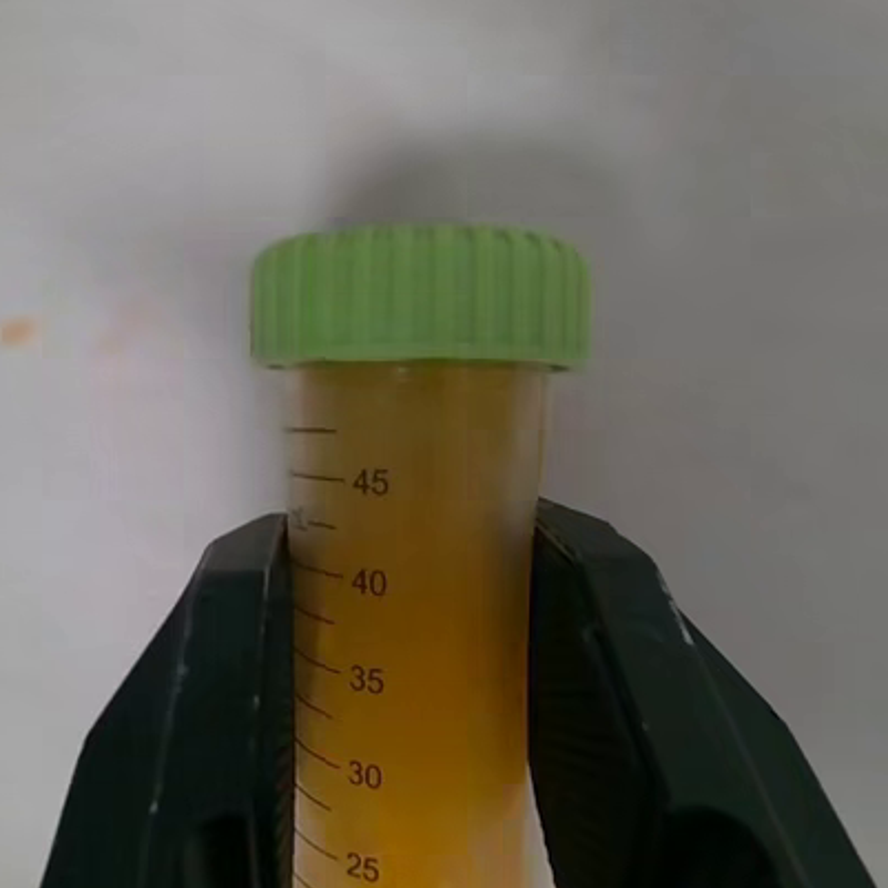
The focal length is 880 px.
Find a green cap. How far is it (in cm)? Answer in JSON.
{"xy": [373, 293], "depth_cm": 7.7}
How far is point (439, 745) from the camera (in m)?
0.083
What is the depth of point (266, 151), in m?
0.117
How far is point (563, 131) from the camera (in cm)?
11.2
